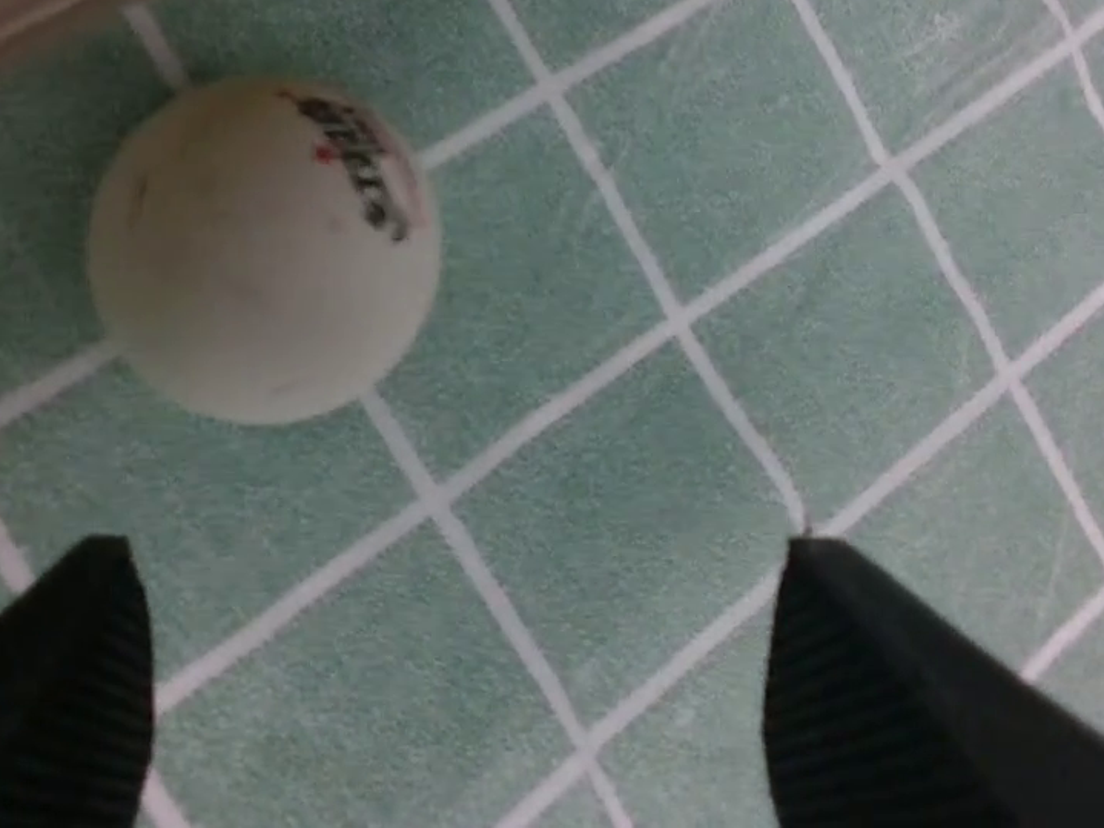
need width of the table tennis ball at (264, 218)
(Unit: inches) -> 1.5
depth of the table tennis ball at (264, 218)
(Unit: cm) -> 14.4
